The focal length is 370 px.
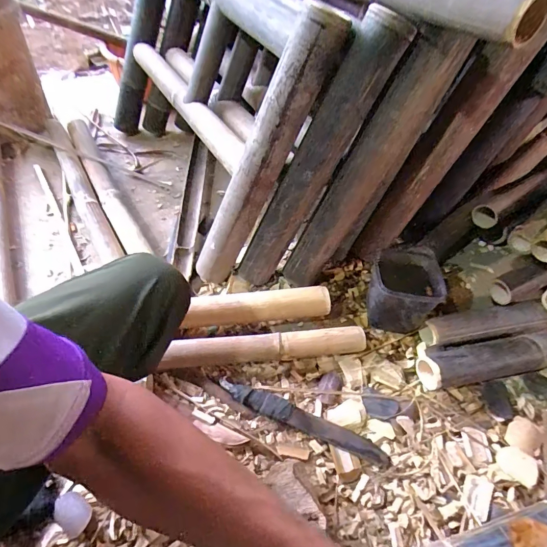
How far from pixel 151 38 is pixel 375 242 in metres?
0.99

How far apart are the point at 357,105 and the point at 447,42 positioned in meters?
0.13

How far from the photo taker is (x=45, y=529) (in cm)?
49.3

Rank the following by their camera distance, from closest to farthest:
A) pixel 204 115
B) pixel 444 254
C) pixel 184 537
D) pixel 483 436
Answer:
pixel 184 537
pixel 483 436
pixel 204 115
pixel 444 254

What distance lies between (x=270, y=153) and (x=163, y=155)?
0.52 meters

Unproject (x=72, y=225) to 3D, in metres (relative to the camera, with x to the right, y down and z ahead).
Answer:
(-0.464, -0.111, 0.835)

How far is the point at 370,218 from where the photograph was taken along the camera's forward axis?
2.483ft

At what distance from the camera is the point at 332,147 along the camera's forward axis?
1.878 feet

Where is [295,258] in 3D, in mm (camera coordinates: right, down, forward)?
(42, -30, 736)

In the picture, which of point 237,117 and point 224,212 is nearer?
point 224,212

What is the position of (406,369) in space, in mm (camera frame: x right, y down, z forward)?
(233, 168, 669)

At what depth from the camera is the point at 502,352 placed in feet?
2.12

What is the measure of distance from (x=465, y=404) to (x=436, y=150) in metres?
0.43

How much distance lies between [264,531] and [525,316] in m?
0.63

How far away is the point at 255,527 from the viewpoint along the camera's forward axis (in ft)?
0.91

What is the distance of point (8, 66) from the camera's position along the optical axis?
35.20 inches

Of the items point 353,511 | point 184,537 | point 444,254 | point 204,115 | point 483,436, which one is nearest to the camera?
point 184,537

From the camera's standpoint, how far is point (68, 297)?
414 mm

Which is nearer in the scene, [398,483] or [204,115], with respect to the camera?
[398,483]

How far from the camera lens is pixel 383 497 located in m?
0.55

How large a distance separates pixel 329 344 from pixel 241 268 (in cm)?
23.9

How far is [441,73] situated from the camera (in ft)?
1.69
